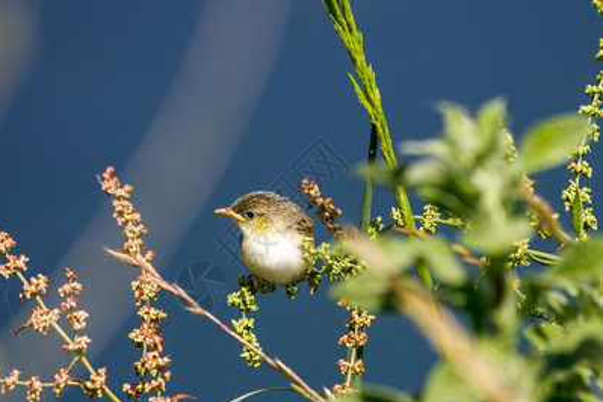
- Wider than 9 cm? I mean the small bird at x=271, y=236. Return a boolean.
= False
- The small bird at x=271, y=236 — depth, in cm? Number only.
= 68.9
